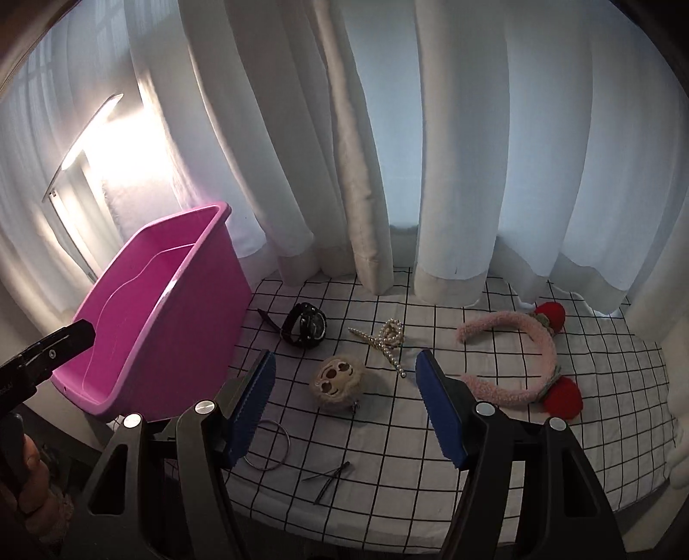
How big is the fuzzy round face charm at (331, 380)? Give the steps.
Physical size ≈ 6.0 cm
Edges: (313, 378), (361, 385)
Size in the image = √((361 - 313)² + (385 - 378)²) = 49 px
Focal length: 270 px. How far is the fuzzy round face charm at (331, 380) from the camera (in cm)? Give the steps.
Depth = focal length · physical size / size in the image = 270 · 6.0 / 49 = 33.1 cm
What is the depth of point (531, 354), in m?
0.317
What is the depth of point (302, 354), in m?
0.386
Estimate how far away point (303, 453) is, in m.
0.283
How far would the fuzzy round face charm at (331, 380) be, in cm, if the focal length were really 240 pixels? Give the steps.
Depth = focal length · physical size / size in the image = 240 · 6.0 / 49 = 29.4 cm
